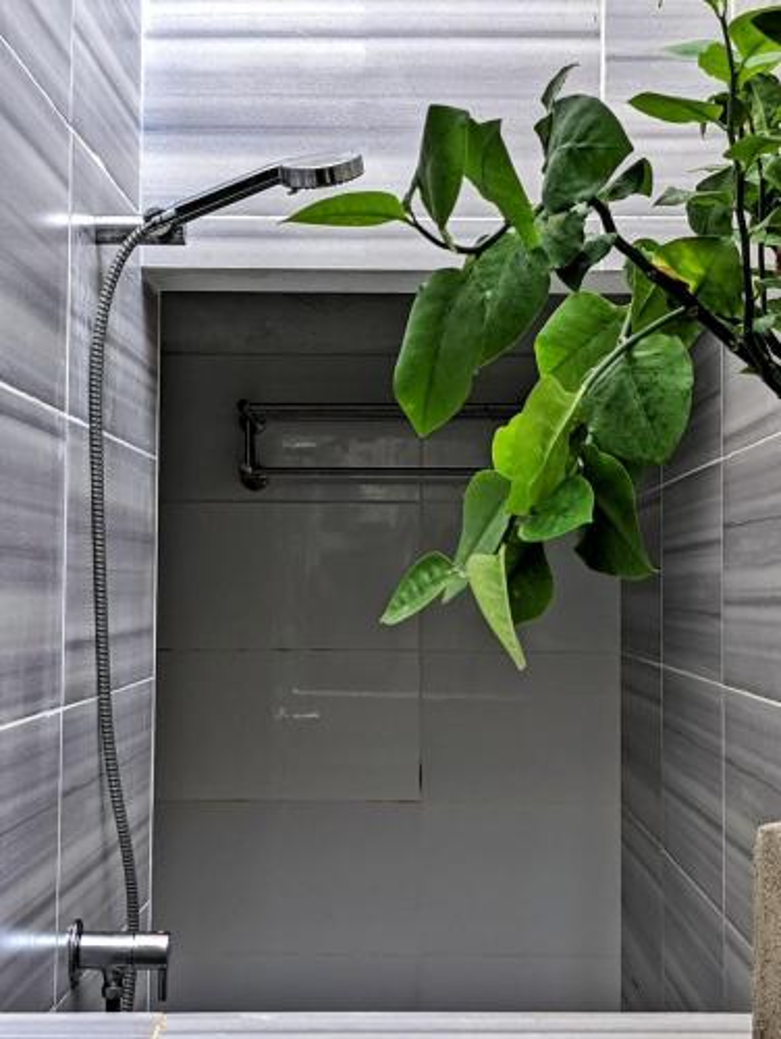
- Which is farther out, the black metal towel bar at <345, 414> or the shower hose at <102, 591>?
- the black metal towel bar
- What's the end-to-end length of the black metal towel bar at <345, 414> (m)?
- approx. 0.508 m
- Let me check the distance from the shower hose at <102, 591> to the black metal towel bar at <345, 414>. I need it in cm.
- approx. 109.0 cm
